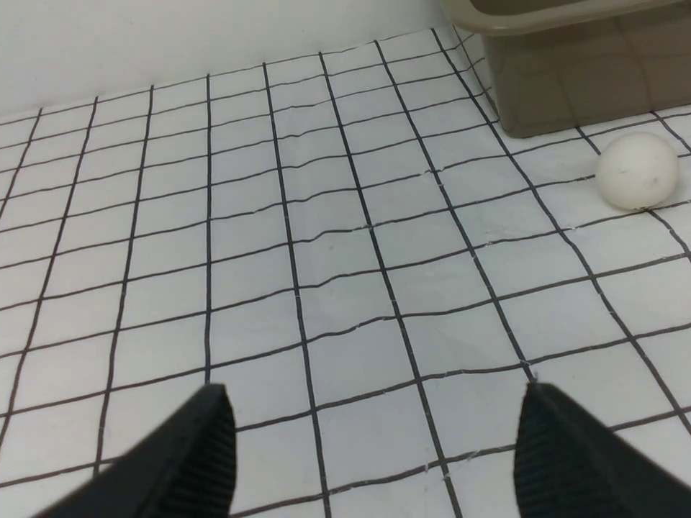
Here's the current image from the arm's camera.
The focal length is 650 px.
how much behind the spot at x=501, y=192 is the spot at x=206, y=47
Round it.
Something like 17 cm.
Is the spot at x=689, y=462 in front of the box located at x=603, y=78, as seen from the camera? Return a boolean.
true
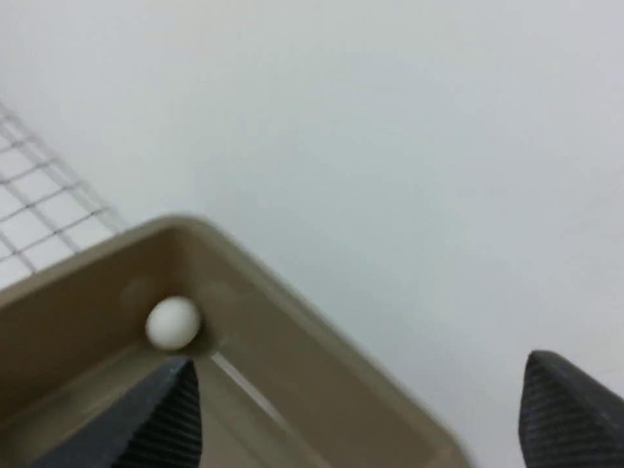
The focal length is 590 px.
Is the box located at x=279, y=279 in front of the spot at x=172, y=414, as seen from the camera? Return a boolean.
false
